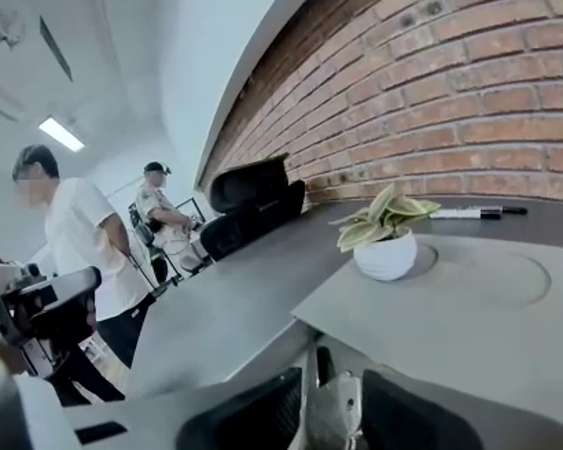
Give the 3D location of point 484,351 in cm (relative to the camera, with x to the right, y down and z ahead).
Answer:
(11.3, 6.8, 6.7)

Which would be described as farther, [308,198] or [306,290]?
[308,198]

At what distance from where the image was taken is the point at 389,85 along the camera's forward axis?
0.451m

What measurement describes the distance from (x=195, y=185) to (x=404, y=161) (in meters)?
3.660

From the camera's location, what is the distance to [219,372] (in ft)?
0.722

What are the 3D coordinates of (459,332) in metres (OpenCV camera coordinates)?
(0.111, 0.065, 0.088)

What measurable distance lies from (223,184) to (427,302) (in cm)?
68.3

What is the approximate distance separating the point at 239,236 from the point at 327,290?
610 millimetres

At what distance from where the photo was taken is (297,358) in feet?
0.605

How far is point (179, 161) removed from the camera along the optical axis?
12.686ft

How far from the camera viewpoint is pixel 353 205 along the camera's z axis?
26.75 inches

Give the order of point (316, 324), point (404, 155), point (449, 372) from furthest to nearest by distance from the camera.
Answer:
1. point (404, 155)
2. point (316, 324)
3. point (449, 372)

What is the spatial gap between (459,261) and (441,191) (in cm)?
39.2

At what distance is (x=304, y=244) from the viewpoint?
0.515m

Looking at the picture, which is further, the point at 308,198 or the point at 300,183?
the point at 308,198

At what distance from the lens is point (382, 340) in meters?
0.116

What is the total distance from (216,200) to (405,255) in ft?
2.190

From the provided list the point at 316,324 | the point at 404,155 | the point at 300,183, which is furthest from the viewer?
the point at 300,183

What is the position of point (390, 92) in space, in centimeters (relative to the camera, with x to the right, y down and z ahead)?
(25.4, -35.2, 45.7)

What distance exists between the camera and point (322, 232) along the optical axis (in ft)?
1.781

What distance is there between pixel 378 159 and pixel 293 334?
0.567 metres

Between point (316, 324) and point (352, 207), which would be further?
point (352, 207)

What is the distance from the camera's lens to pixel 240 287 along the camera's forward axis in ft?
1.433
